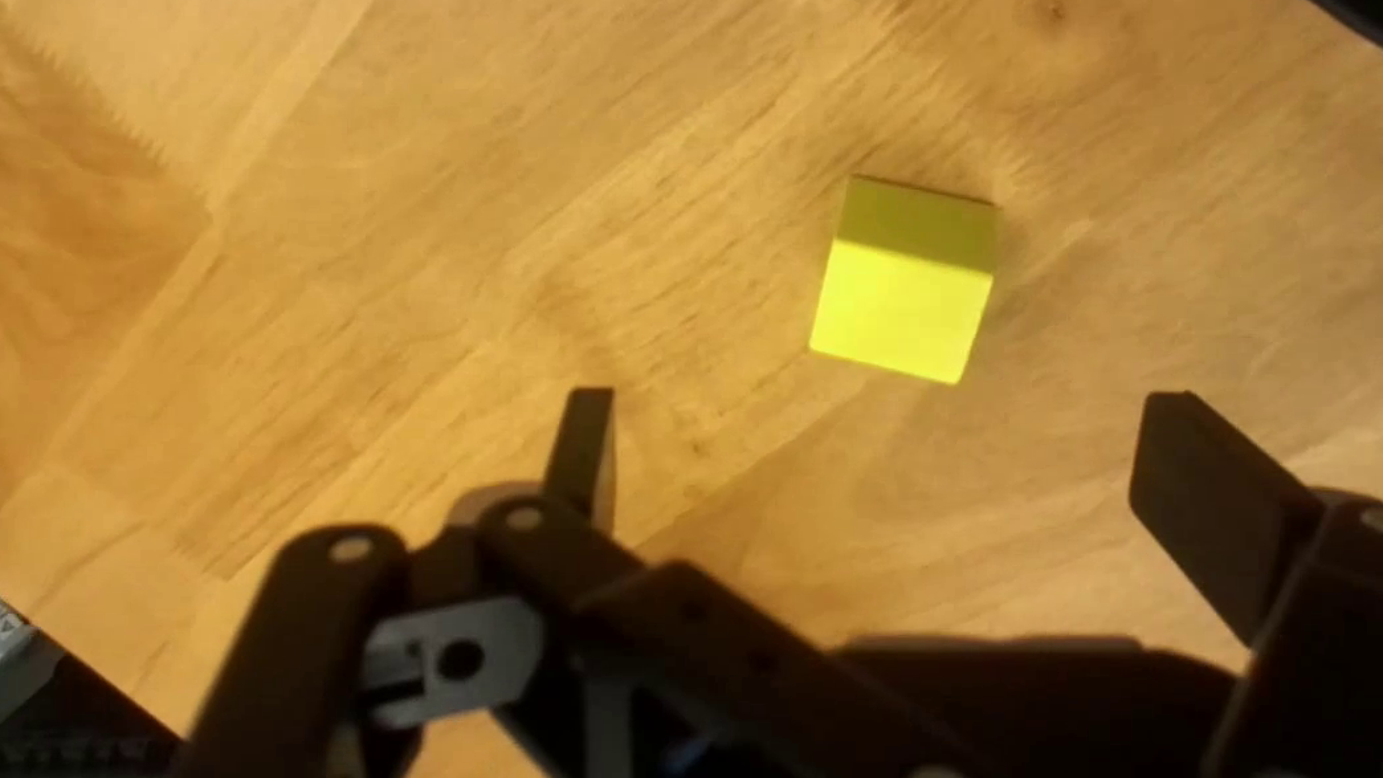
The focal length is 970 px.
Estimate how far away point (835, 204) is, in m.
0.236
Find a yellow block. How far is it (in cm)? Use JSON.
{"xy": [905, 285], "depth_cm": 21.2}
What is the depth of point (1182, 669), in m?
0.093
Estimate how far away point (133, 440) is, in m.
0.328
